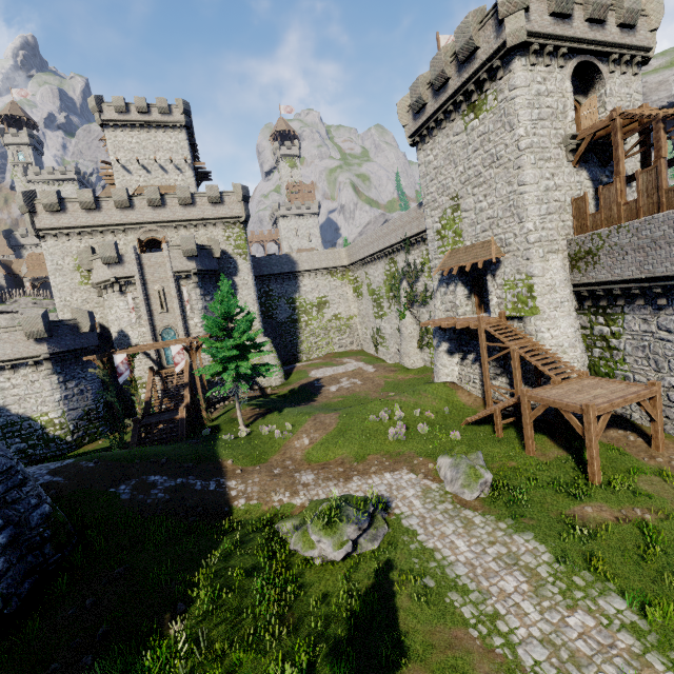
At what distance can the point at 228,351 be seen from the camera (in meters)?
24.0

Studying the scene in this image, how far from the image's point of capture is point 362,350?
52.1 metres

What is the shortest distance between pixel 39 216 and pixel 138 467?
99.2 feet

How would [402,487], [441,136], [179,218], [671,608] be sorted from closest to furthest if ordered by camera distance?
[671,608], [402,487], [441,136], [179,218]

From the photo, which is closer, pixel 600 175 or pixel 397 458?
pixel 397 458

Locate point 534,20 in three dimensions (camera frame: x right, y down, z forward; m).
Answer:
(9.99, -16.01, 17.05)

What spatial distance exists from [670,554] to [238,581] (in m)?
13.0

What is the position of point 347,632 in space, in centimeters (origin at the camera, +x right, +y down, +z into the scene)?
(26, 770, 878)

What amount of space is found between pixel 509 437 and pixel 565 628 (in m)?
10.4

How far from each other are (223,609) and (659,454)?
17.7 m

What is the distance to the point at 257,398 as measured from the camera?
33.2 metres

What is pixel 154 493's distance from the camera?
51.1ft

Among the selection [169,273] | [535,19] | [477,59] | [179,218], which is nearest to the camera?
[535,19]

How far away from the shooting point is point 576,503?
1255cm

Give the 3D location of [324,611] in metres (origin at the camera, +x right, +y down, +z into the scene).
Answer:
(-0.35, 7.94, 9.75)

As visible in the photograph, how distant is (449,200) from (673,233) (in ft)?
43.2

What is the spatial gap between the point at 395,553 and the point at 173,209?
3796 centimetres

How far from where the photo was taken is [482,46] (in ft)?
61.3

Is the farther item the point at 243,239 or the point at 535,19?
the point at 243,239

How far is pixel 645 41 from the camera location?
64.4 feet

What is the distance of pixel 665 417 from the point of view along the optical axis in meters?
15.5

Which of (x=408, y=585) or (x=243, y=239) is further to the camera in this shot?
(x=243, y=239)

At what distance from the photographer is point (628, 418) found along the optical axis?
17.4m
